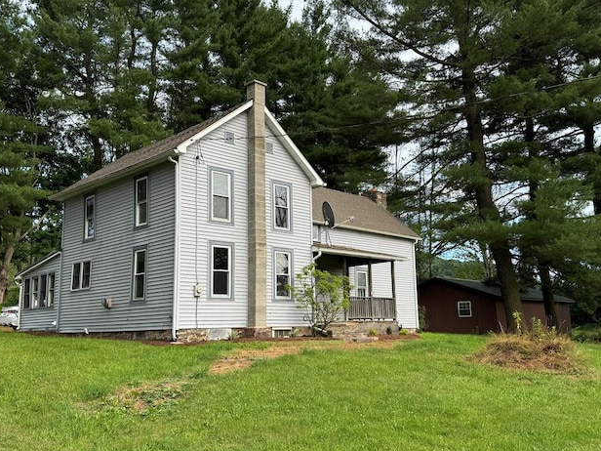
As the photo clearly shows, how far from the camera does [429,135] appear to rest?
27.0 metres

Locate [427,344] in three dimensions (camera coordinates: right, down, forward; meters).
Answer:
(3.33, 3.10, 14.77)

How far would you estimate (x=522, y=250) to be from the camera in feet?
75.3

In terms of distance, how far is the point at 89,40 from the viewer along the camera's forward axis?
30.5m

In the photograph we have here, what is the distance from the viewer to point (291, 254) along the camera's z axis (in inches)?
696

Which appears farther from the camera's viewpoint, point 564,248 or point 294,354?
point 564,248

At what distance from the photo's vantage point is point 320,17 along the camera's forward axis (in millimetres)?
37411

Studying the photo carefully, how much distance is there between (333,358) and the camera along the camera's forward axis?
1119cm

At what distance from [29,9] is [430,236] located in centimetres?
2629

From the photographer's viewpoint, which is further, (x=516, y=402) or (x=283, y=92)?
(x=283, y=92)

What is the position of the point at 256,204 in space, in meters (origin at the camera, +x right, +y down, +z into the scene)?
(-1.31, -0.62, 16.68)

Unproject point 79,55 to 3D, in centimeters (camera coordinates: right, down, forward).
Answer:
(-1277, -983, 3258)

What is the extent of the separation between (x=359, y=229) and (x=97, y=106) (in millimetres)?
18334

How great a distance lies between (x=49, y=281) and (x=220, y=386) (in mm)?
14059

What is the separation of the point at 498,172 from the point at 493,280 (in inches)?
284

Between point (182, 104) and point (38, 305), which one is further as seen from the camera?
point (182, 104)

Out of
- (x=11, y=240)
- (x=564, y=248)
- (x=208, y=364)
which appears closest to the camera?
(x=208, y=364)

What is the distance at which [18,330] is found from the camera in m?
21.8

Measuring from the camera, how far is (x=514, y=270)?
85.3 feet

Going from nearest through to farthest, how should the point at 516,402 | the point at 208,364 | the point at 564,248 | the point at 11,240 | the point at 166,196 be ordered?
the point at 516,402
the point at 208,364
the point at 166,196
the point at 564,248
the point at 11,240

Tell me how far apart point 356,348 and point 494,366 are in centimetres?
345

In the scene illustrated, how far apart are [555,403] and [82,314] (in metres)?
14.5

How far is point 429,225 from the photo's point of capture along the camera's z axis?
80.7 ft
